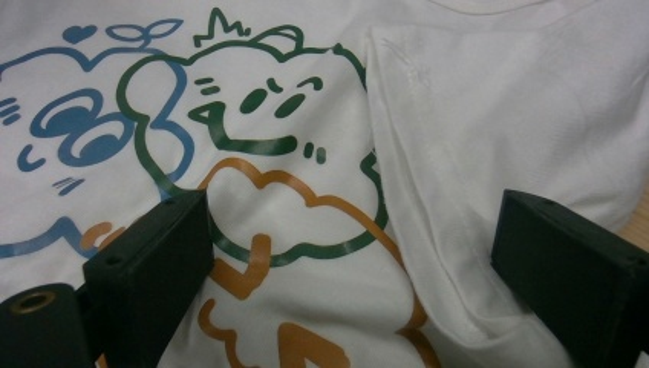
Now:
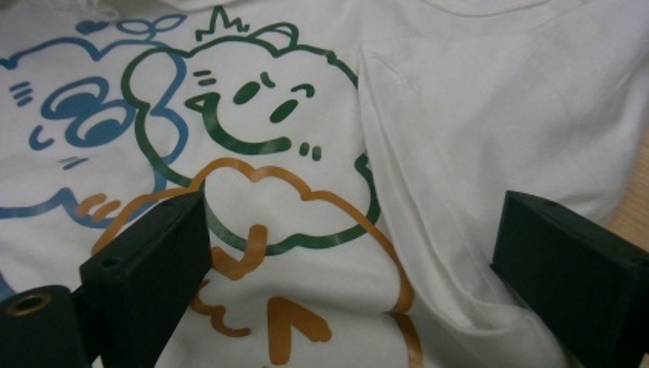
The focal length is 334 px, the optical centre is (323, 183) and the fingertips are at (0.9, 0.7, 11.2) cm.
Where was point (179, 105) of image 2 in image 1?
[182, 116]
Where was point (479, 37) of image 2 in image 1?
[491, 33]
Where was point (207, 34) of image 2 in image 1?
[206, 39]
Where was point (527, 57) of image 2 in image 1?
[538, 56]
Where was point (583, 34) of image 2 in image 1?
[597, 31]
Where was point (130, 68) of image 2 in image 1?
[126, 78]
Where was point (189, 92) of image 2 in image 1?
[191, 102]
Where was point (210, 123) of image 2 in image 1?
[216, 135]
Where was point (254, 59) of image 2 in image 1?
[259, 64]
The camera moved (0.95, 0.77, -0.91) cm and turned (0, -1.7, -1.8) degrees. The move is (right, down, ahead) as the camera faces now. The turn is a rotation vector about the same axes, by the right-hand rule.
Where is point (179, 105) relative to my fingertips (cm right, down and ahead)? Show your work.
In image 1: (182, 116)
Lens distortion: small
Corrected for the turn = (182, 116) rotated by (0, 1.7, 1.8) degrees = (196, 113)
Parallax in x = 196 - 179 = 17 px
Pixels from centre = 196 - 323 = -127 px
Depth = (focal length * move right - pixels from centre * move ahead) / parallax = (334 * 0.95 - (-127) * (-0.91)) / 17 = (317.3 - 115.57) / 17 = 201.73 / 17 = 11.9 cm
Right of the camera = (x - centre x) * depth / focal length = (179 - 323) * 11.9 / 334 = -5.1 cm
Down from the camera = (y - centre y) * depth / focal length = (105 - 183) * 11.9 / 334 = -2.8 cm
From the fingertips = (right, down, depth) - fingertips = (-5.1, -2.8, 11.9) - (0.9, 0.7, 11.2) = (-6.0, -3.5, 0.7) cm
Between the fingers? no
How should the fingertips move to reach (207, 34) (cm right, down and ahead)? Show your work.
In image 1: (206, 39)
Lens distortion: small
Corrected for the turn = (206, 39) rotated by (0, 1.7, 1.8) degrees = (222, 37)
Parallax in x = 222 - 207 = 15 px
Pixels from centre = 222 - 323 = -101 px
Depth = (focal length * move right - pixels from centre * move ahead) / parallax = (334 * 0.95 - (-101) * (-0.91)) / 15 = (317.3 - 91.91) / 15 = 225.39 / 15 = 15.0 cm
Right of the camera = (x - centre x) * depth / focal length = (207 - 323) * 15.0 / 334 = -5.2 cm
Down from the camera = (y - centre y) * depth / focal length = (34 - 183) * 15.0 / 334 = -6.7 cm
From the fingertips = (right, down, depth) - fingertips = (-5.2, -6.7, 15.0) - (0.9, 0.7, 11.2) = (-6.1, -7.4, 3.8) cm
Between the fingers? no
